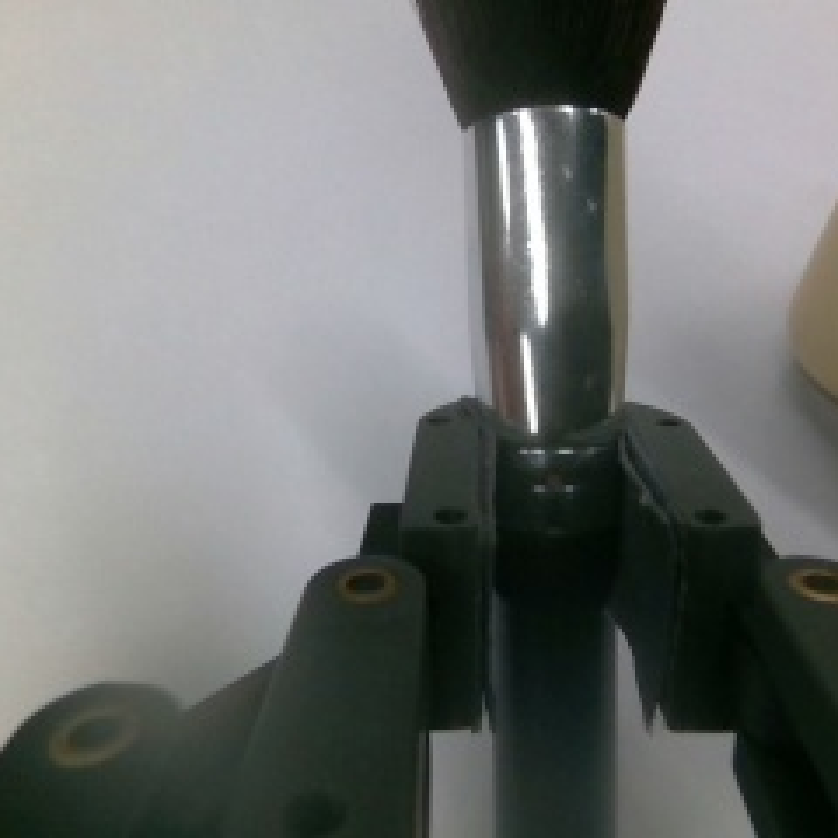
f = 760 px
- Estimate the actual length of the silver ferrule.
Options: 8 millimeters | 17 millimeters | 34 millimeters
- 34 millimeters
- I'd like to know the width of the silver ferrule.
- 17 millimeters
